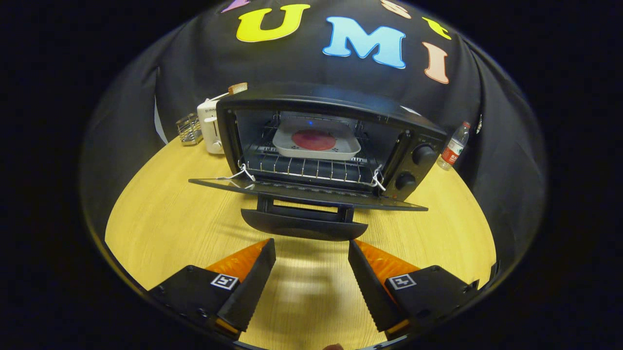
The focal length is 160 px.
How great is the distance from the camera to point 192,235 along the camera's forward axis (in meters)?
0.184

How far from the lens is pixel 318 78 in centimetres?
50.6

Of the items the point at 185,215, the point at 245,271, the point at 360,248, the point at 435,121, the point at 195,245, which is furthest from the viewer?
the point at 435,121

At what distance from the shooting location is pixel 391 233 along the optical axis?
0.226 m

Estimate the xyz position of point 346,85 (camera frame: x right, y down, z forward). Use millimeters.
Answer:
(124, -445, 526)

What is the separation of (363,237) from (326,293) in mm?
111

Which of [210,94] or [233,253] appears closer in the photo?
[233,253]

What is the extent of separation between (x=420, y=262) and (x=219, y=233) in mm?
321

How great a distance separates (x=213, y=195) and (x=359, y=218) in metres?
0.260

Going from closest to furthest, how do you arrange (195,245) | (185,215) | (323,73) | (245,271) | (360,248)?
1. (245,271)
2. (360,248)
3. (195,245)
4. (185,215)
5. (323,73)

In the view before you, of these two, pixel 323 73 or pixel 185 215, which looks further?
pixel 323 73

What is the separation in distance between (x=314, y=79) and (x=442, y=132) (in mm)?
554

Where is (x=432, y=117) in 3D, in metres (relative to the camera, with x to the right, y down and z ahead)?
(0.598, -0.376, 0.589)

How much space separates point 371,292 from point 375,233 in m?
0.165

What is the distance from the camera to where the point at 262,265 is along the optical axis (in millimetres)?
103

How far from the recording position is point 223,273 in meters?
0.075

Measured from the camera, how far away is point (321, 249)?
7.85 inches

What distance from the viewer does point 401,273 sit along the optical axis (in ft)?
0.247

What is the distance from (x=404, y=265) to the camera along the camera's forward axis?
0.280 ft

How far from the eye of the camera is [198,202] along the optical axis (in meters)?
0.234

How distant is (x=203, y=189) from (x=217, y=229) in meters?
0.111

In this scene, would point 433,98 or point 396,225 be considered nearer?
point 396,225

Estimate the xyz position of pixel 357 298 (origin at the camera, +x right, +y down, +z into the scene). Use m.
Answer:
(0.054, 0.172, 0.145)
